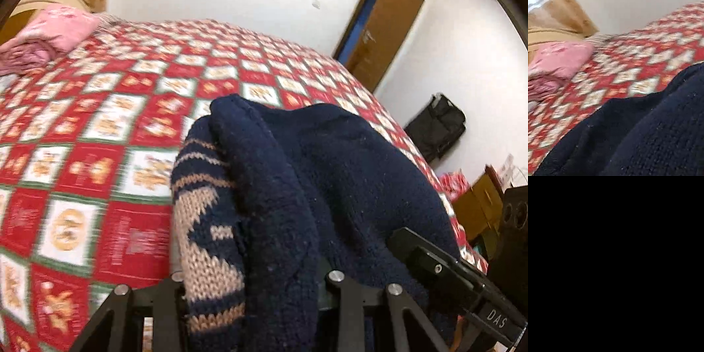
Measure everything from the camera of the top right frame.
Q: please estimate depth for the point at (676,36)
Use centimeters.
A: Roughly 79.4 cm.
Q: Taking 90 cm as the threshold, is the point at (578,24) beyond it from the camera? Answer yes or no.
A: yes
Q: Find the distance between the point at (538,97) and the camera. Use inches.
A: It's about 45.9 in away.
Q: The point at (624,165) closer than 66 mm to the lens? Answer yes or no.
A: no
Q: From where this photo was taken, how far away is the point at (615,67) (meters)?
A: The point at (615,67) sits about 0.842 m away.
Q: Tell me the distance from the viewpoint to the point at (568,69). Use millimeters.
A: Its depth is about 1155 mm.
